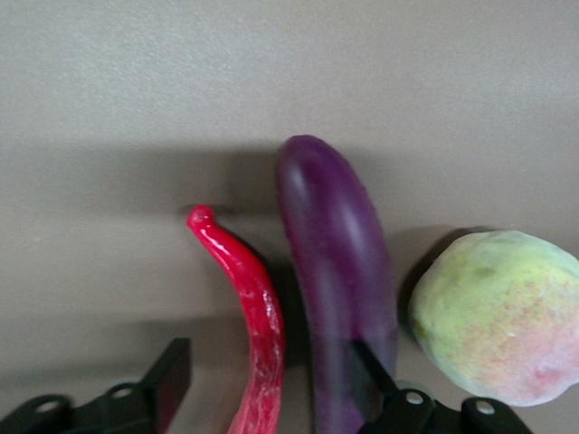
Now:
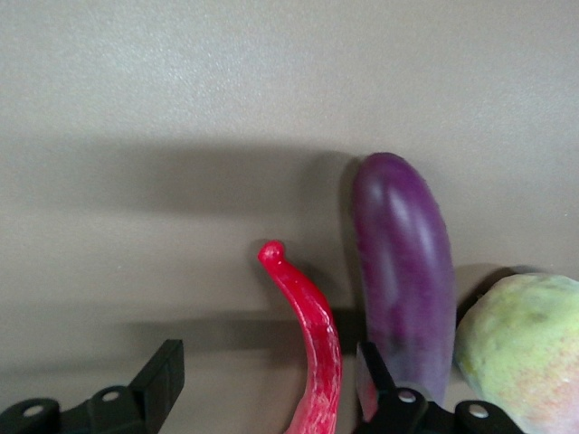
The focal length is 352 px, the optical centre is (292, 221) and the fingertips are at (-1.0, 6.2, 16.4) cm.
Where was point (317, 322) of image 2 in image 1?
[253, 290]
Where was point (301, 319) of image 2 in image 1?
[236, 287]
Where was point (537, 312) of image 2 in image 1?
[485, 267]
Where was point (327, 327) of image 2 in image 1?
[264, 296]
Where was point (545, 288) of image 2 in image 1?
[494, 243]
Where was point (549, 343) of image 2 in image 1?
[495, 297]
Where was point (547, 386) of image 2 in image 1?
[493, 342]
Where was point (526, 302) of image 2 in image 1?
[475, 258]
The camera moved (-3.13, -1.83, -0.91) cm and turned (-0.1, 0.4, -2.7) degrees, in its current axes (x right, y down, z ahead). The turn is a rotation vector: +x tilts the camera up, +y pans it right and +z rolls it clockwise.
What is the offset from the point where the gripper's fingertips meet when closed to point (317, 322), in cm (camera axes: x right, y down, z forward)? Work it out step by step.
Same point in image 1: (253, 290)
Lens distortion: small
Without the rotation = (253, 290) rotated by (0.1, -0.4, 2.7) degrees = (247, 287)
Disparity in x = 247 − 317 = -70 px
Pixels from centre = 247 − 292 = -45 px
Depth = (focal length × move right − pixels from centre × move ahead) ÷ disparity = (352 × (-3.13) − (-45) × (-0.91)) ÷ (-70) = (-1101.76 − 40.95) ÷ (-70) = -1142.71 ÷ (-70) = 16.3 cm
Right of the camera = (x − centre x) × depth ÷ focal length = (317 − 292) × 16.3 ÷ 352 = 1.2 cm
Down from the camera = (y − centre y) × depth ÷ focal length = (322 − 221) × 16.3 ÷ 352 = 4.7 cm
Offset = (right, down, depth) − fingertips = (1.2, 4.7, 16.3) − (-1.0, 6.2, 16.4) = (2.2, -1.5, -0.1) cm
Between the fingers? maybe
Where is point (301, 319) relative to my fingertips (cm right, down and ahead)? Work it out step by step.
Same point in image 1: (236, 287)
Lens distortion: small
Without the rotation = (236, 287) rotated by (0.1, -0.4, 2.7) degrees = (230, 284)
Disparity in x = 230 − 301 = -71 px
Pixels from centre = 230 − 292 = -62 px
Depth = (focal length × move right − pixels from centre × move ahead) ÷ disparity = (352 × (-3.13) − (-62) × (-0.91)) ÷ (-71) = (-1101.76 − 56.42) ÷ (-71) = -1158.18 ÷ (-71) = 16.3 cm
Right of the camera = (x − centre x) × depth ÷ focal length = (301 − 292) × 16.3 ÷ 352 = 0.4 cm
Down from the camera = (y − centre y) × depth ÷ focal length = (319 − 221) × 16.3 ÷ 352 = 4.5 cm
Offset = (right, down, depth) − fingertips = (0.4, 4.5, 16.3) − (-1.0, 6.2, 16.4) = (1.4, -1.7, -0.1) cm
Between the fingers? maybe
